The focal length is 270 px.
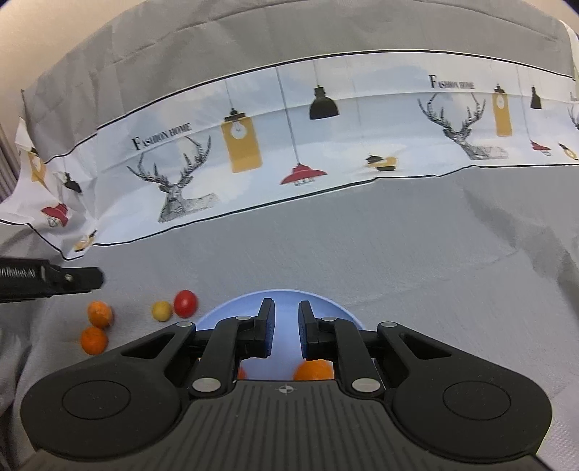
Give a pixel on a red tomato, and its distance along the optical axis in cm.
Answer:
(185, 303), 30.4 cm

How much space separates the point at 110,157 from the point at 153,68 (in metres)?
0.21

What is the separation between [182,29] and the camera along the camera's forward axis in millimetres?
369

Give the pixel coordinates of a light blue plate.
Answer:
(326,308)

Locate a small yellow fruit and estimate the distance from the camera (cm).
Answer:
(161, 311), 30.1 cm

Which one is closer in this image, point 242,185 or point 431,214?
point 431,214

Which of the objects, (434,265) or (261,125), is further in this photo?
(261,125)

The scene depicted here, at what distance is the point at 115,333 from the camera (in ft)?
0.98

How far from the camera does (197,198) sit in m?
0.49

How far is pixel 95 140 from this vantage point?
451 millimetres

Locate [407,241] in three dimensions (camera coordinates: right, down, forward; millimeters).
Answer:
(155, -1, 321)

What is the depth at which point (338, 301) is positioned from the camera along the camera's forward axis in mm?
285

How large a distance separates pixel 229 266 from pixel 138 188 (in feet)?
1.11

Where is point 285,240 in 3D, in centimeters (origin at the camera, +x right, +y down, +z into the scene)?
(0.0, -0.2, 36.6)

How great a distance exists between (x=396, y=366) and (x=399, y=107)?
536 mm

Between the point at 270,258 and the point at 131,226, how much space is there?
31.1 cm

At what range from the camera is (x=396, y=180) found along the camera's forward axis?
1.330ft

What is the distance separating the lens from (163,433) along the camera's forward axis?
38 mm

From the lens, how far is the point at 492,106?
1.438 ft

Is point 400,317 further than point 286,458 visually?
Yes
